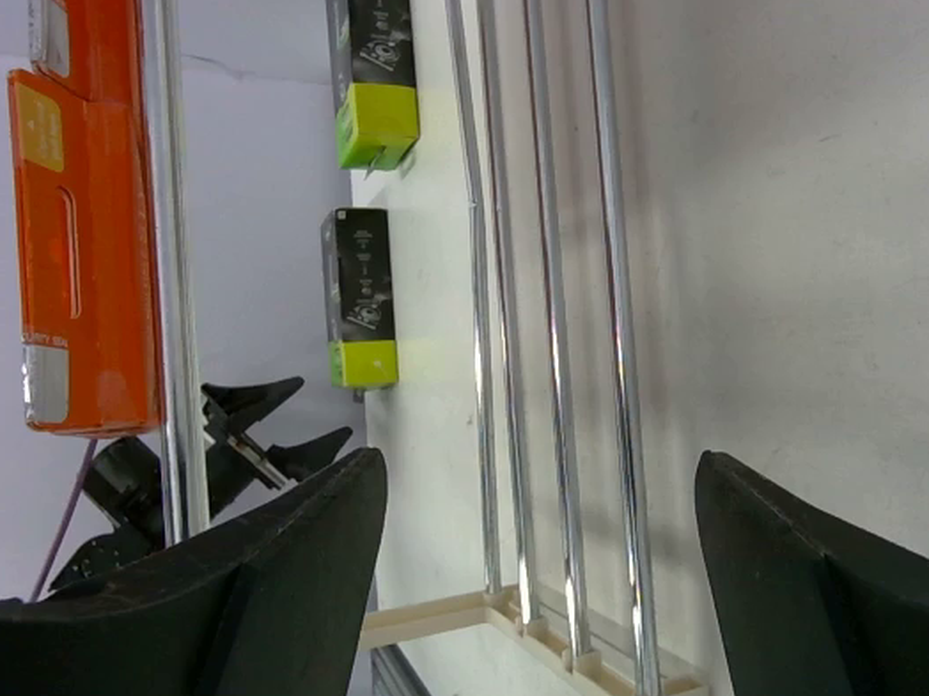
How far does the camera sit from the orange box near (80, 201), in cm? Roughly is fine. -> 20 cm
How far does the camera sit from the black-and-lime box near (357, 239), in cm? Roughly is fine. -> 71 cm
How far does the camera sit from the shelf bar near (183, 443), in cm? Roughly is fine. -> 21 cm
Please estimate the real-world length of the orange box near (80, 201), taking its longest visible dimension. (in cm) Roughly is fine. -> 10 cm
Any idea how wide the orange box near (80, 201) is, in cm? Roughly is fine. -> 3 cm
